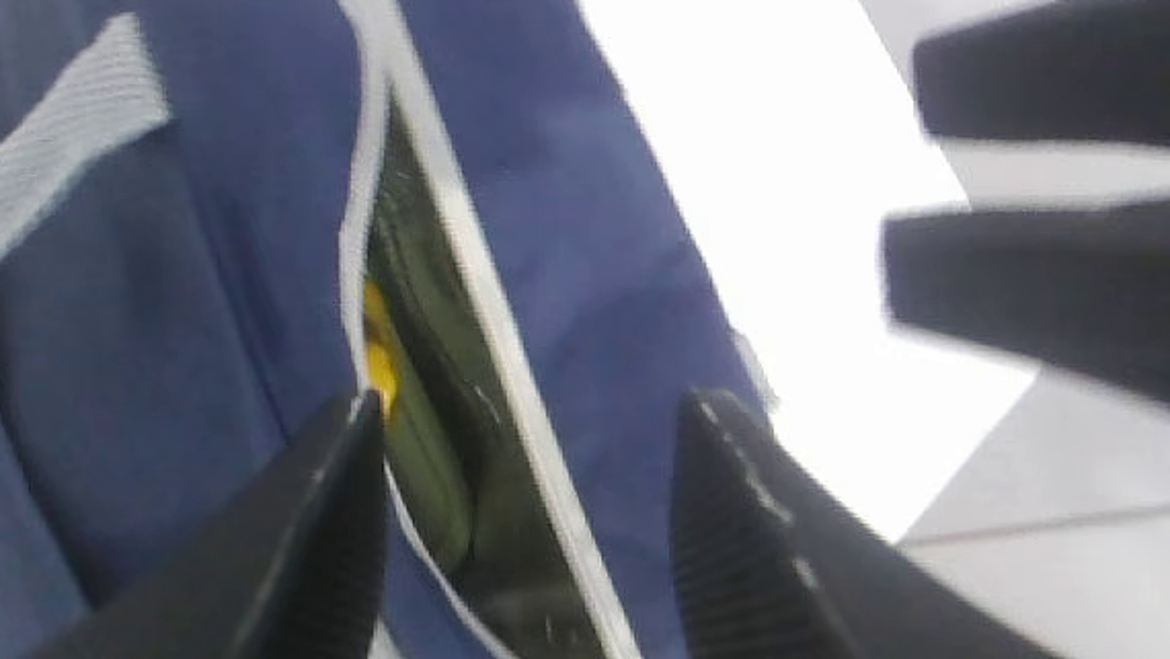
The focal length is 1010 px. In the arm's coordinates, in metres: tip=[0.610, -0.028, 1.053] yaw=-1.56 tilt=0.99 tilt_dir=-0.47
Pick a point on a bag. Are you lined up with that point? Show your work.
Bag: at (118, 130)
Where the gripper would land if lowered straight down: (15, 625)
Offset right in the picture: about -0.044 m (as if seen from straight overhead; perspective puts the point's pixel right of the landing spot)
Offset up in the picture: about 0.058 m
Picture right, in the arm's axes = (cos(yaw), sin(yaw)) = (cos(-1.56), sin(-1.56)) = (0.011, -1.000)
Picture up, in the arm's axes = (-sin(yaw), cos(yaw)) = (1.000, 0.011)
Move = offset right * picture right + offset up * picture up = -0.044 * (0.011, -1.000) + 0.058 * (1.000, 0.011) = (0.058, 0.045) m
Target = tip + move = (0.610, -0.028) + (0.058, 0.045) = (0.668, 0.017) m
Distance to move = sqrt(0.058^2 + 0.045^2) = 0.073 m
Lined up (within 0.02 m)? 0.073 >= 0.02, so no
